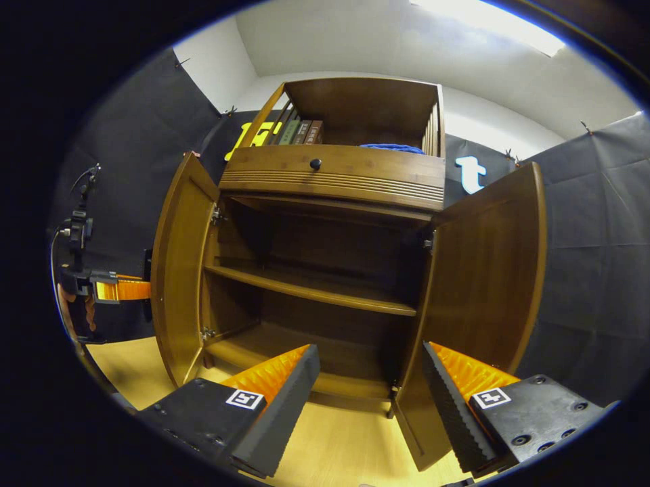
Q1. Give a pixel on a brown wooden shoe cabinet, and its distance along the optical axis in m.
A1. (334, 179), 0.450 metres

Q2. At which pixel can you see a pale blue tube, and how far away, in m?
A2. pale blue tube not found

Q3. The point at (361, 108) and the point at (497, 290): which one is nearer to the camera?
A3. the point at (497, 290)

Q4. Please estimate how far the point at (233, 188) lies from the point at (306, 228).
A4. 0.369 metres

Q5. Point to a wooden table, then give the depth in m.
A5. wooden table not found

